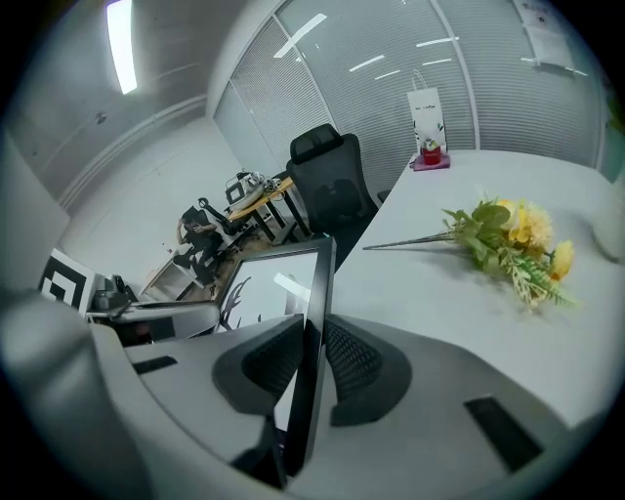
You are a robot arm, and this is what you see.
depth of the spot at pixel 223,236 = 2.7 metres
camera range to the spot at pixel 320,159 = 0.9 metres
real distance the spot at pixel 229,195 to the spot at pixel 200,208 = 1.6 metres
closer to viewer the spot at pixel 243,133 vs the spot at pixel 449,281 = the spot at pixel 449,281
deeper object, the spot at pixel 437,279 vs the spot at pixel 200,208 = the spot at pixel 200,208
